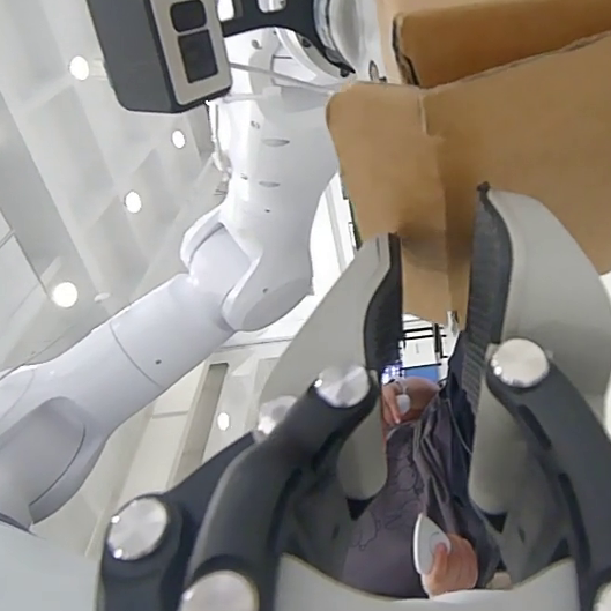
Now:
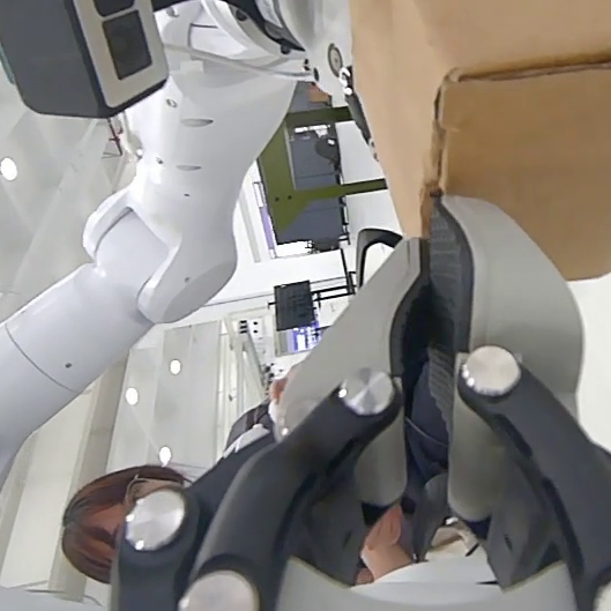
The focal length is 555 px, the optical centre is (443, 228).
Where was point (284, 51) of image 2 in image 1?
[343, 74]
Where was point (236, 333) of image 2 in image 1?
hidden
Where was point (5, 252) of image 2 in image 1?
[123, 276]
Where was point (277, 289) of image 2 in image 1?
hidden
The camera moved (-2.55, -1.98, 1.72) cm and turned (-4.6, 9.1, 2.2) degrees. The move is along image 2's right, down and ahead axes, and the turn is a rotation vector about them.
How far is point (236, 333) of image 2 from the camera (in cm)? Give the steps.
In image 1: hidden, so can't triangulate
Depth by eye ≈ 589.7 cm
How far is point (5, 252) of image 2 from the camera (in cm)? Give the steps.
In image 1: (123, 276)
Lens distortion: too large to triangulate
Depth by eye ≈ 527.2 cm
